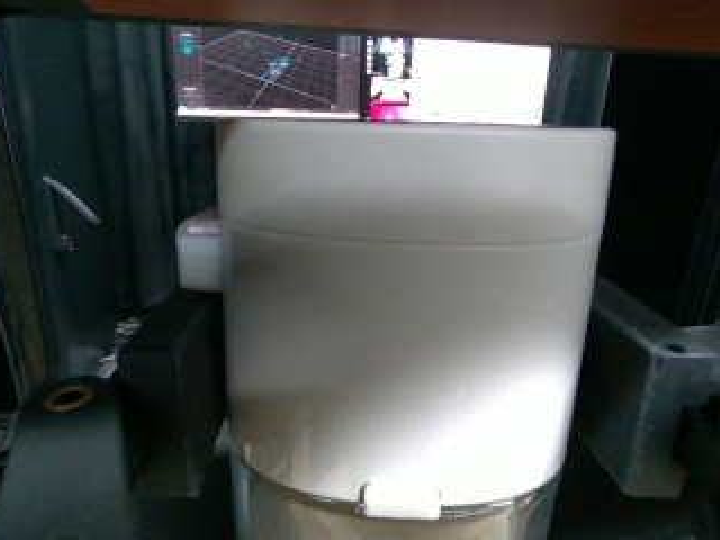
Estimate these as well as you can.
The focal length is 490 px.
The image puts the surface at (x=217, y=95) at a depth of 5.2 feet.
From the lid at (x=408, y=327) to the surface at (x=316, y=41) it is 5.6 feet.
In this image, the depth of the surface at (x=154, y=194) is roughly 5.6 feet.
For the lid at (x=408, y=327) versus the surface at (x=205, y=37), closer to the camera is the lid at (x=408, y=327).
